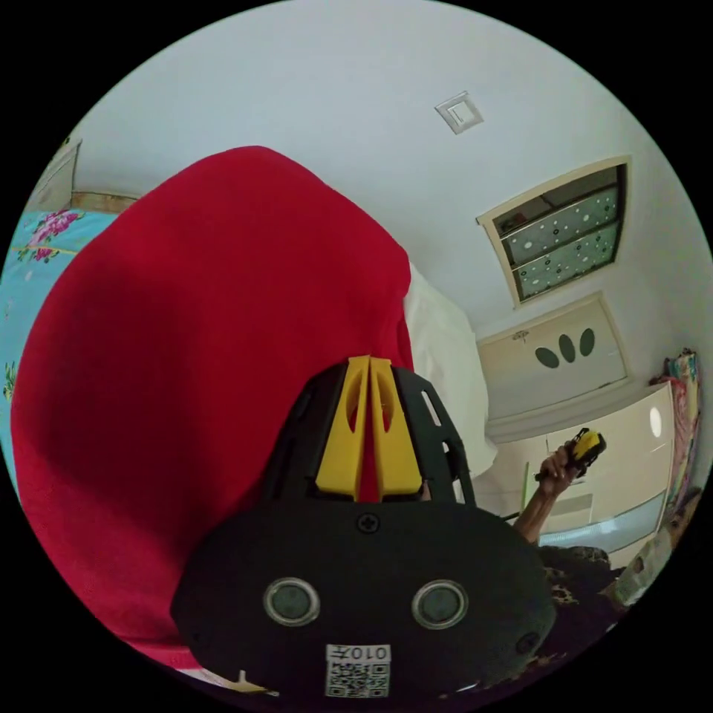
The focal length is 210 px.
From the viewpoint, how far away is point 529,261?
1.684 m

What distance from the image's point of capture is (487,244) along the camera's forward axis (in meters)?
1.591

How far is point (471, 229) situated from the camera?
1480 mm

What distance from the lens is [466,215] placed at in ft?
4.468

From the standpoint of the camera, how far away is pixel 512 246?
1577 millimetres

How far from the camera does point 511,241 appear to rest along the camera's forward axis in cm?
152.0
